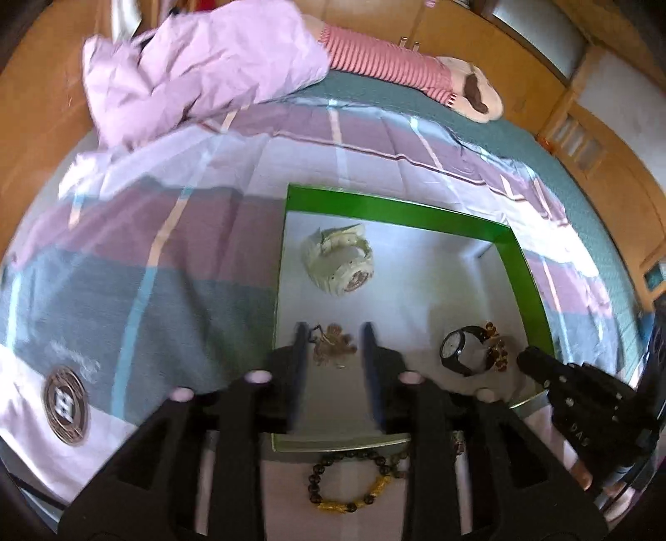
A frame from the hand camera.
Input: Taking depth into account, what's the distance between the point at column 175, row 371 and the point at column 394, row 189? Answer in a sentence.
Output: They're about 14.2 in apart.
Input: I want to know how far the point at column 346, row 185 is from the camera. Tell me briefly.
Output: Close to 13.6 in.
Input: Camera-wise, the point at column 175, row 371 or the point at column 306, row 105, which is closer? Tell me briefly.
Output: the point at column 175, row 371
